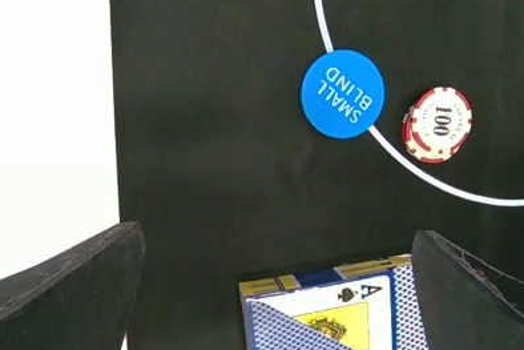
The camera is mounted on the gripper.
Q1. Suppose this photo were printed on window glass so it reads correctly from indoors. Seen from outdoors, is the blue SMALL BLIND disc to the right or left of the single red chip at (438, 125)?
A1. right

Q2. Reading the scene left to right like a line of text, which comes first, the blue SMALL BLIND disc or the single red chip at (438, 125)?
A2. the blue SMALL BLIND disc

